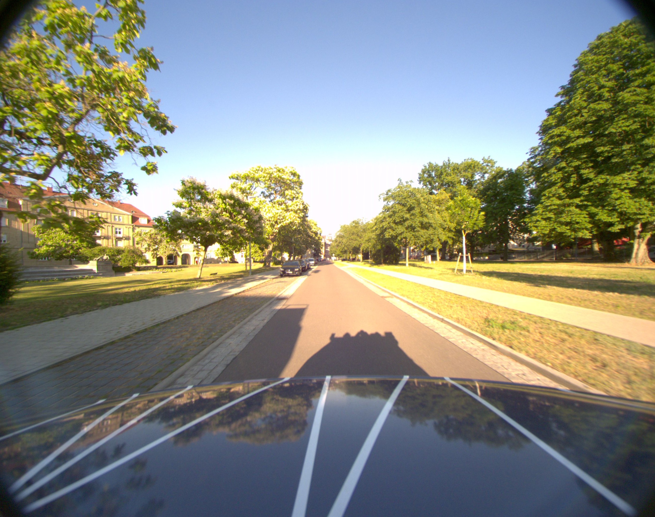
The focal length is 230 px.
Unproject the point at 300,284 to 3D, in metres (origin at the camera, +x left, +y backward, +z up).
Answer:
(1.86, -15.14, -1.54)

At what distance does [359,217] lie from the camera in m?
55.1

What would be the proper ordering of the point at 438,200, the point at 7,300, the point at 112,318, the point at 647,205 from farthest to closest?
the point at 438,200 > the point at 647,205 > the point at 7,300 > the point at 112,318

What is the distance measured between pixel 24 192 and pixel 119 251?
208ft

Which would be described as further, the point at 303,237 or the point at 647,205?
the point at 303,237

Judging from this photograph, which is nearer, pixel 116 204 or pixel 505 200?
pixel 116 204

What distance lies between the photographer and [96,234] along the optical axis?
24.2ft

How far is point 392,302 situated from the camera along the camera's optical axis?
28.6ft

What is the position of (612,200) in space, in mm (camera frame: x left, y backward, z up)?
(-20952, -16996, 4464)

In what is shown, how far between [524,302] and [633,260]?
71.2 ft

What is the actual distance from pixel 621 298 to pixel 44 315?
15.9 m

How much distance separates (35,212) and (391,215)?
22.9 metres

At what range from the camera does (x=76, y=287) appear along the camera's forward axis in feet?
70.1

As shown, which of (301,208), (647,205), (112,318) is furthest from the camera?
(301,208)

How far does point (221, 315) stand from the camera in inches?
280

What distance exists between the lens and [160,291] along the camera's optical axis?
10482mm

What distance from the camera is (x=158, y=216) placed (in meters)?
13.0

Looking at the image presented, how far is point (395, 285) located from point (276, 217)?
70.6 feet

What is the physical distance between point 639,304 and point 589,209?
17.8 metres

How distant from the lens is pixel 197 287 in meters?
12.4

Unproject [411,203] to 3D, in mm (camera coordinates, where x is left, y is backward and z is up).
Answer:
(-7762, -21522, 5375)

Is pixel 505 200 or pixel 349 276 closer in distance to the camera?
pixel 349 276

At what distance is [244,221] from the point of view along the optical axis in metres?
12.9
